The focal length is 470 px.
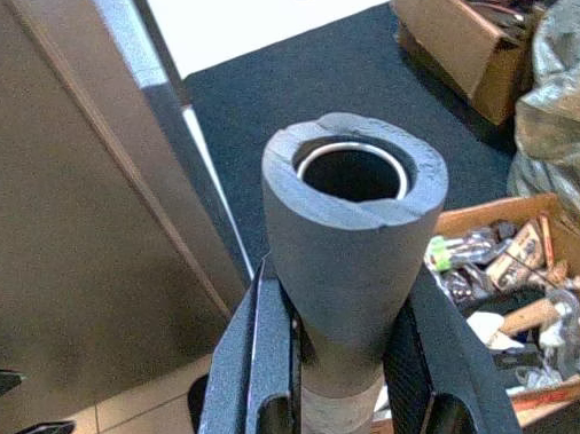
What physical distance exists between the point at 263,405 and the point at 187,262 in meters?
0.652

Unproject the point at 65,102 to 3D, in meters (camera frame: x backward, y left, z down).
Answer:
(-0.440, 0.216, -0.111)

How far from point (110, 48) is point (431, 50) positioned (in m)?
1.018

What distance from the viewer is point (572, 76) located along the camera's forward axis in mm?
699

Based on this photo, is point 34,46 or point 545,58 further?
point 545,58

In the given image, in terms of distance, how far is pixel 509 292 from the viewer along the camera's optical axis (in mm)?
855

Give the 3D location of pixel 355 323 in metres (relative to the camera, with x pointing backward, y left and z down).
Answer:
(-0.076, -0.011, 0.017)

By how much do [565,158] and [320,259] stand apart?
0.825 meters

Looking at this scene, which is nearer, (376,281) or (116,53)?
(376,281)

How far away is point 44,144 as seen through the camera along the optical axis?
0.465 meters

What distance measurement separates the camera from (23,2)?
0.364 metres

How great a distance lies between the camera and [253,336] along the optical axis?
2.96 inches

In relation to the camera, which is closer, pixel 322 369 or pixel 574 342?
pixel 322 369

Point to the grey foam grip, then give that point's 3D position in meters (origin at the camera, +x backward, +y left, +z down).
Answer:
(351, 223), at (-0.060, -0.008, 0.001)

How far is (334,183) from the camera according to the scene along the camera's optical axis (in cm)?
7.8

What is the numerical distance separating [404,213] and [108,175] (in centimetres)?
51.7

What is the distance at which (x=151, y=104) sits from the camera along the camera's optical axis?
1.642ft

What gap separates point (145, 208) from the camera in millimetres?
584
